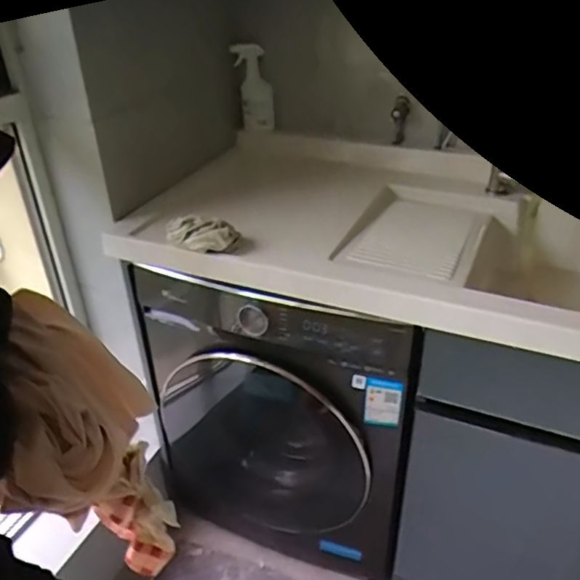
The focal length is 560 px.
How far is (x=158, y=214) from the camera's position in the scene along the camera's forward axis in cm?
118.1

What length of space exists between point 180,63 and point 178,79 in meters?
0.034

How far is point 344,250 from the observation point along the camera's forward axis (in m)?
1.029

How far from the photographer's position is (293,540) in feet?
4.565

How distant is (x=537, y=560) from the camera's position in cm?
120.5

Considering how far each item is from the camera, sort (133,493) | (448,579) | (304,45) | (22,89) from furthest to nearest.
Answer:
(304,45)
(448,579)
(22,89)
(133,493)

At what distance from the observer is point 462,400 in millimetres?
1004

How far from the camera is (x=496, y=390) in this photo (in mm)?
980

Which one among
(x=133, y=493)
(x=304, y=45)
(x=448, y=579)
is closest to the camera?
(x=133, y=493)

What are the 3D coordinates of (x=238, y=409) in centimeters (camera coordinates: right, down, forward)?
(-13.4, 30.8, 144.7)

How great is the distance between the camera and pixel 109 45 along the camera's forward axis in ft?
3.392

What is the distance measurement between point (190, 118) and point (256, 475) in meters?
0.926

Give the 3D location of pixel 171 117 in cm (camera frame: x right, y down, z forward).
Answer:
(-26.6, -38.9, 126.2)

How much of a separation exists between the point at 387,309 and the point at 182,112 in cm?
69.9

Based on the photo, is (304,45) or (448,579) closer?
(448,579)

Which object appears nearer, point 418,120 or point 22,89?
point 22,89

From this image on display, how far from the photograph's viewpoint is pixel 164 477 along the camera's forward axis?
1461 millimetres

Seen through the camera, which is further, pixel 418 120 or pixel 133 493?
pixel 418 120

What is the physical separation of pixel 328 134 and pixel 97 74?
2.457 ft

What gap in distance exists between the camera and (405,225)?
45.10 inches

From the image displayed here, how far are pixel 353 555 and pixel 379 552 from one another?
0.062 metres

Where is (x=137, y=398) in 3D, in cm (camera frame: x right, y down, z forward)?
(-9.0, 6.4, 32.8)

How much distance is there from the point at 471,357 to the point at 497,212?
43.2 centimetres
